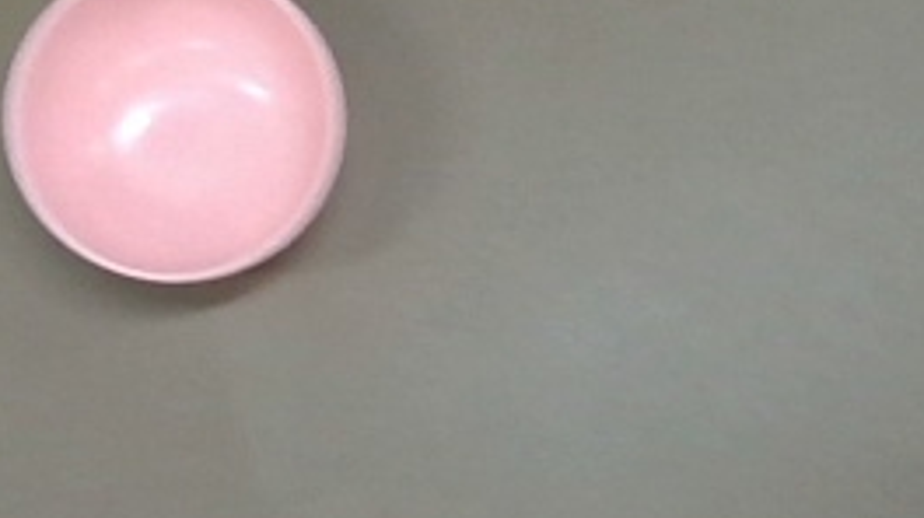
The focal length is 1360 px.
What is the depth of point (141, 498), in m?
0.60
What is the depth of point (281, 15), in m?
0.58
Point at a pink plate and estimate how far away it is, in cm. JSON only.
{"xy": [176, 92], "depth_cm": 60.1}
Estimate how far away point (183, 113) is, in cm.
60.1
